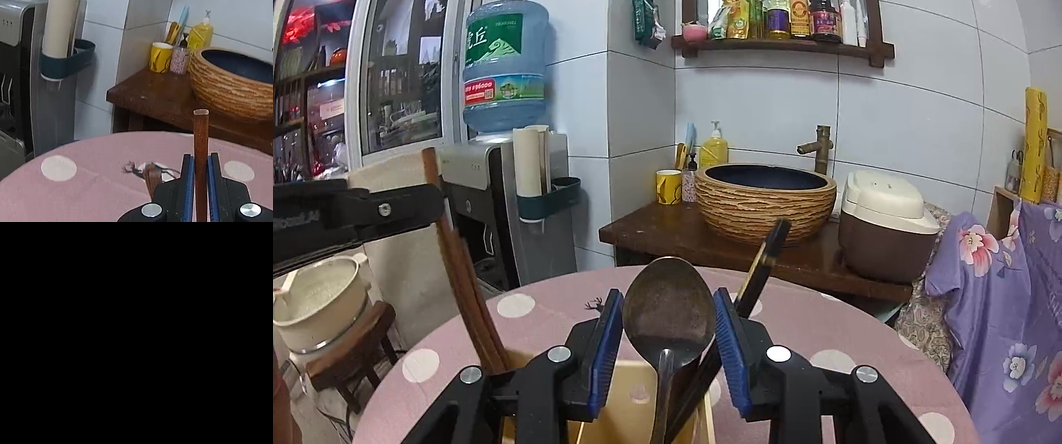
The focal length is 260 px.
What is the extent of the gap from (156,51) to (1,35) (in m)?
0.578

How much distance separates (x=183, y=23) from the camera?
3.363ft

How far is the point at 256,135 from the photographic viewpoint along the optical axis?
0.664 meters

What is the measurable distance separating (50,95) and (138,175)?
458mm

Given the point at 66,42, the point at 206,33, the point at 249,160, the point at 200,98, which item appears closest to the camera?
the point at 249,160

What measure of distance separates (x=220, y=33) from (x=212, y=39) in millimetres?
44

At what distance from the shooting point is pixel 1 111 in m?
0.862

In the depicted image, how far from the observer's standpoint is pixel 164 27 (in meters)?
1.081

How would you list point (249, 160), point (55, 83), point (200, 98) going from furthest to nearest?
1. point (200, 98)
2. point (55, 83)
3. point (249, 160)

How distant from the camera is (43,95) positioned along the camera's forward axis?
760mm

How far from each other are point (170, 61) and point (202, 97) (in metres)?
0.297

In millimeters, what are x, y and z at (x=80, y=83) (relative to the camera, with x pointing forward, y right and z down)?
(923, -210, -95)

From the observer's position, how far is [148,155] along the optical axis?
1.769ft

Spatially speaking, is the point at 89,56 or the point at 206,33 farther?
the point at 206,33

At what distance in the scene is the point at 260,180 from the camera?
492 millimetres

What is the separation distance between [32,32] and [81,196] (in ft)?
1.441

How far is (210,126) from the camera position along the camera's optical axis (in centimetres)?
68.5

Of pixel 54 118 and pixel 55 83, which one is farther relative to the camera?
pixel 54 118

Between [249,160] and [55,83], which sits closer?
[249,160]

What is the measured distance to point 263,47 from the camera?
95.1cm

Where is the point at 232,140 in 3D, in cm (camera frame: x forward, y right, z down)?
(66.9, 26.5, 8.3)

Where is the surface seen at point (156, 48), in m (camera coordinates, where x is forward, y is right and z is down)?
(0.964, 0.073, -0.239)

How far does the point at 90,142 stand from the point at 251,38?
2.628 ft
